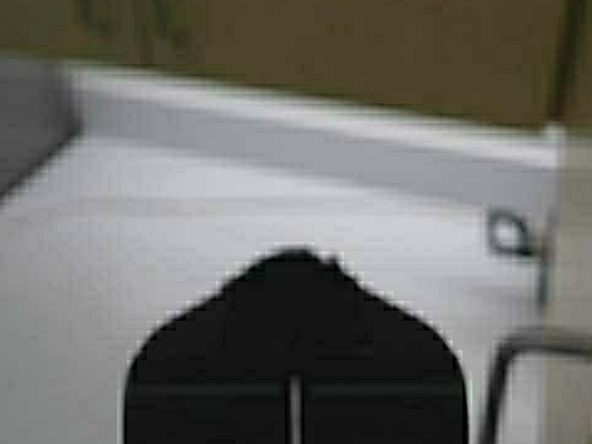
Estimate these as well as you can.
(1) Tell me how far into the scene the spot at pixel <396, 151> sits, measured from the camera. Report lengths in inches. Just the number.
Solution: 43.2
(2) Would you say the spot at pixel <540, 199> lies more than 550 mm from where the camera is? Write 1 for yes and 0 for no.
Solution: 1
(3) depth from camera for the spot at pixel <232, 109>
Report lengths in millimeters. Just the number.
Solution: 1177
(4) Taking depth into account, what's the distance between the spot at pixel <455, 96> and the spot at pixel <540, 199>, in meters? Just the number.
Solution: 0.432
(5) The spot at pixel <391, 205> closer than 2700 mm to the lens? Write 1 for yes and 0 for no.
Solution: 1
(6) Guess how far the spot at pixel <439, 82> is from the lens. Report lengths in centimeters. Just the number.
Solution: 65.4
